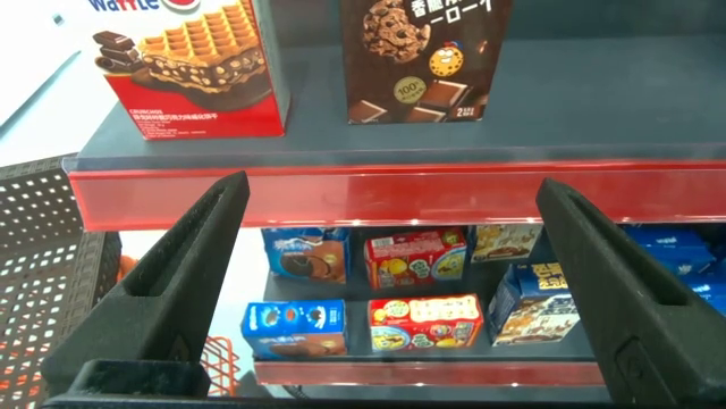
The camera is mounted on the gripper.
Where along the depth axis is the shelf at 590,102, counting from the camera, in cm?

25.1 cm

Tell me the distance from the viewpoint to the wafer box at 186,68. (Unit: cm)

20.6 cm

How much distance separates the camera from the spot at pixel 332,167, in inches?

8.9 in

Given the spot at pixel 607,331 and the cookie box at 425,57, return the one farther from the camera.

The cookie box at 425,57

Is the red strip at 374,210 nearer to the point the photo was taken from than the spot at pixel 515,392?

Yes

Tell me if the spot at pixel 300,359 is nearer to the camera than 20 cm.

No

